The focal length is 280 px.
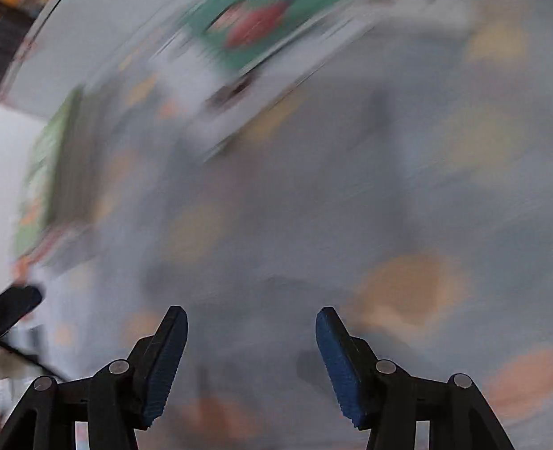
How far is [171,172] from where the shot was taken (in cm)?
20.9

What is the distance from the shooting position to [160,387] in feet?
0.235

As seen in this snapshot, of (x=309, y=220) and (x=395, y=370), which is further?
(x=309, y=220)

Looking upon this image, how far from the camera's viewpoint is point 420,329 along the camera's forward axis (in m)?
0.116

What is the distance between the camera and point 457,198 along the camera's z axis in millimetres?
119

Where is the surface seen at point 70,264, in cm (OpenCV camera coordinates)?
(-25.3, 4.6, 26.9)

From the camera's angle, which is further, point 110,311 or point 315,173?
point 110,311

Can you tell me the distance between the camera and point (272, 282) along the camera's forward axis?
154 mm

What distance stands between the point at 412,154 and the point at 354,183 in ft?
0.122

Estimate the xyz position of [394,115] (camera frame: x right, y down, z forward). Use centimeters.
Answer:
(6.9, -6.4, 14.1)

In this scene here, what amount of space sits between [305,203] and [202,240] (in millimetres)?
75

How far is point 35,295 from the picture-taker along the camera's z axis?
0.115 metres

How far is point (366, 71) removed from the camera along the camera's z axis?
153mm

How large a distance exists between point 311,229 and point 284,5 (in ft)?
0.673

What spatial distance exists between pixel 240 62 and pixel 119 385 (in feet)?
0.765

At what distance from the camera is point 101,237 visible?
0.796ft

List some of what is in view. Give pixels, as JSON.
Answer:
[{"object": "teal book", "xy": [278, 2]}]

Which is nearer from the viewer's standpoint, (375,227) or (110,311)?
(375,227)
